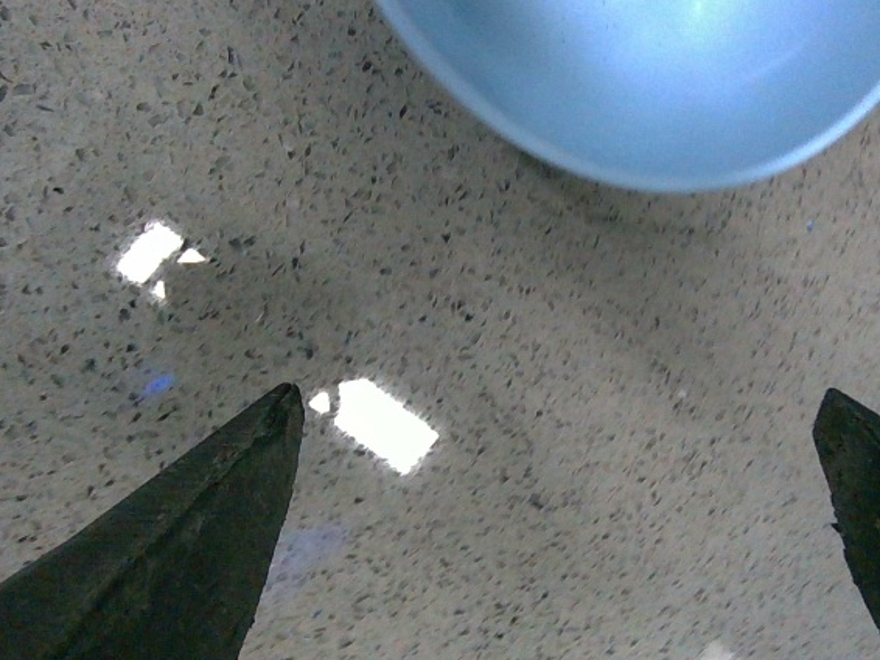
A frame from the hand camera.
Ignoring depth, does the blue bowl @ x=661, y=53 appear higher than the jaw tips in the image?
Yes.
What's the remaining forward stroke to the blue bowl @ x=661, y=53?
Looks like 9.8cm.
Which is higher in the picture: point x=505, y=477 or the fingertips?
The fingertips are higher in the picture.
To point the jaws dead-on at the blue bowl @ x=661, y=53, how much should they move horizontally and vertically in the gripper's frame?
It's 3.4cm to the right and 4.0cm up in the gripper's frame.
